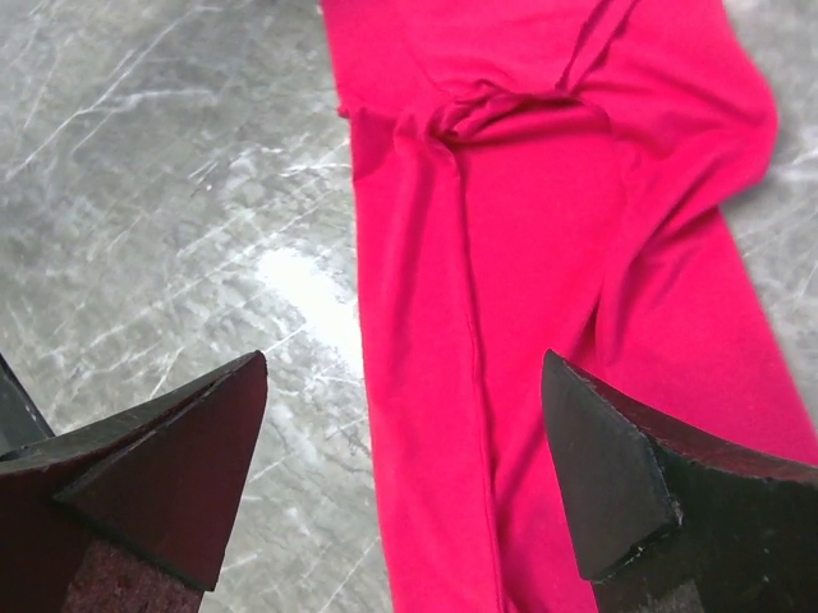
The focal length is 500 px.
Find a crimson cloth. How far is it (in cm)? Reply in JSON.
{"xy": [552, 150], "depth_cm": 30.1}
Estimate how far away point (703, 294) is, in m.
0.270
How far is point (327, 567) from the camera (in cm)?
33.3
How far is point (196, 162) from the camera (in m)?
0.398
